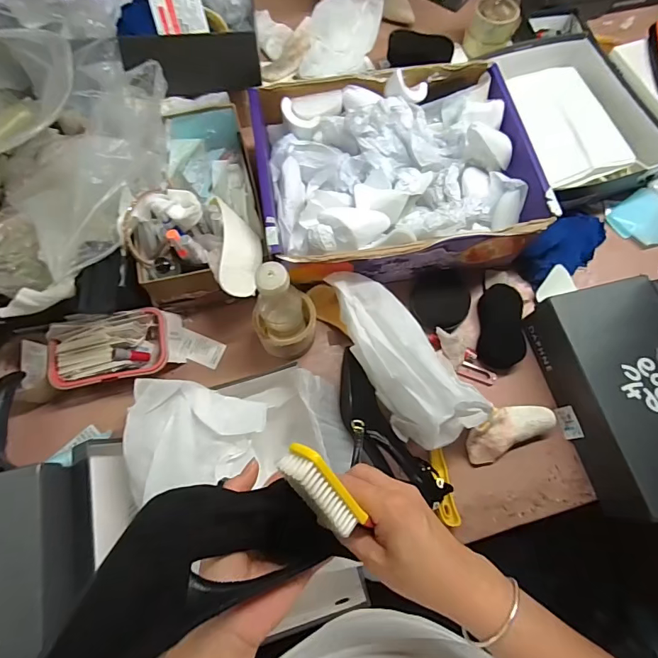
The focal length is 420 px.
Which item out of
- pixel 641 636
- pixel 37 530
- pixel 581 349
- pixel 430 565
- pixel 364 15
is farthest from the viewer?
pixel 641 636

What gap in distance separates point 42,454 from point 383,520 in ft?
1.816

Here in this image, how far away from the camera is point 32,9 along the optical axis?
0.500 metres

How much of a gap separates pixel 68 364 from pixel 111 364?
0.065 m

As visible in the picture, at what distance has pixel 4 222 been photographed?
0.562m

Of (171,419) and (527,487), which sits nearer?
(171,419)

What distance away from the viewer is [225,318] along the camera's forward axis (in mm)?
678

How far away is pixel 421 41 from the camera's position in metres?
0.780

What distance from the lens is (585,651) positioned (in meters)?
0.306

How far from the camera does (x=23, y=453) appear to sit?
61.2 cm

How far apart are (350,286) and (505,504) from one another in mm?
375

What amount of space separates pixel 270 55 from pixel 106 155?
19.21 inches

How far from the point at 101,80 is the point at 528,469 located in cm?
83.8

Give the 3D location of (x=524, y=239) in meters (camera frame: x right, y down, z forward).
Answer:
(0.287, -0.134, 0.616)

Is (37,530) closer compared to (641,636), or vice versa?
(37,530)

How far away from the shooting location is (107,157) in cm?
53.2

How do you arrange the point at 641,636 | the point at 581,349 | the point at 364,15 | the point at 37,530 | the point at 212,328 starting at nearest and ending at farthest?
the point at 37,530 → the point at 581,349 → the point at 212,328 → the point at 364,15 → the point at 641,636

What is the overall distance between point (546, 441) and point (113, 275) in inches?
25.69

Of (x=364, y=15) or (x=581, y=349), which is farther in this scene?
(x=364, y=15)

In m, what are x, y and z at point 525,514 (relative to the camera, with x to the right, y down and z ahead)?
(0.272, 0.255, 0.592)

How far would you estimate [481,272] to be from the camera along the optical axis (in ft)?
2.276

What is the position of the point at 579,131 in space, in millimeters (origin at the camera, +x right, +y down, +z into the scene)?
(444, -352, 735)

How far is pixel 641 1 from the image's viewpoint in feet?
2.891
